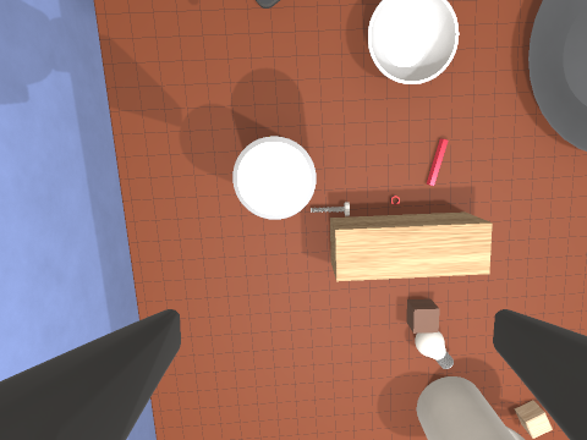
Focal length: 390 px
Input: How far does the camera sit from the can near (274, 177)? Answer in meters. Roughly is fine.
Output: 0.31 meters
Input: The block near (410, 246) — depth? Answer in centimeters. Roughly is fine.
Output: 38 centimeters
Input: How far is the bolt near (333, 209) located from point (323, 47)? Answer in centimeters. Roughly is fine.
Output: 17 centimeters
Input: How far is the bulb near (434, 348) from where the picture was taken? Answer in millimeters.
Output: 432 millimeters
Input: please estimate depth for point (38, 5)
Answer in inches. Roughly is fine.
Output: 23 inches
